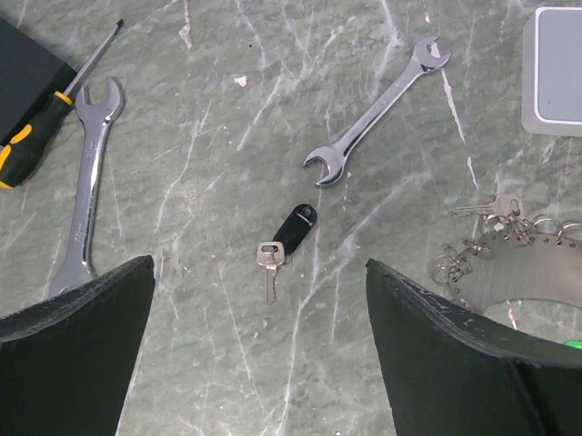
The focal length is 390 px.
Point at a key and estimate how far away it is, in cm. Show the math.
Position in the image: (271, 254)
Opposite edges: (270, 242), (270, 304)
Size in pixels = 304 - 242 = 62 px
Actual size ≈ 5.2 cm
Distance = focal length × actual size / size in pixels = 390 × 5.2 / 62 = 32.7 cm
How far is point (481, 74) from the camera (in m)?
0.342
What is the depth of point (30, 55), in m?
0.377
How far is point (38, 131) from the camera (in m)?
0.366
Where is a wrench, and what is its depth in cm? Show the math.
Position in the image: (333, 154)
Opposite edges: (325, 165), (431, 55)
Size in pixels = √((431 - 325)² + (165 - 55)²) = 153 px
Actual size ≈ 13.8 cm
Distance = focal length × actual size / size in pixels = 390 × 13.8 / 153 = 35.2 cm
